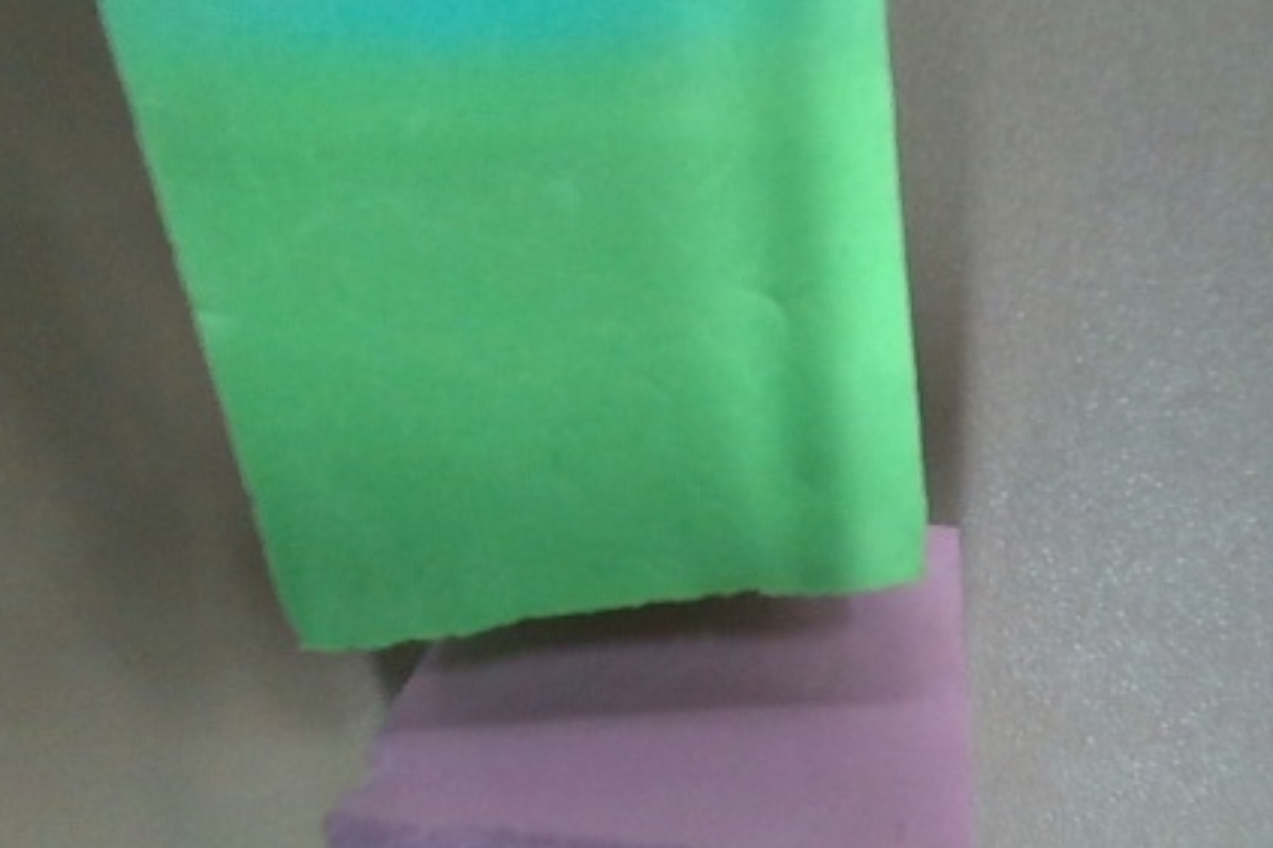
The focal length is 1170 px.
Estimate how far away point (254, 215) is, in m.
0.094
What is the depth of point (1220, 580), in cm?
17.3
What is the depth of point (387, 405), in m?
0.099
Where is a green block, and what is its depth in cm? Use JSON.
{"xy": [535, 206], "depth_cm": 9.5}
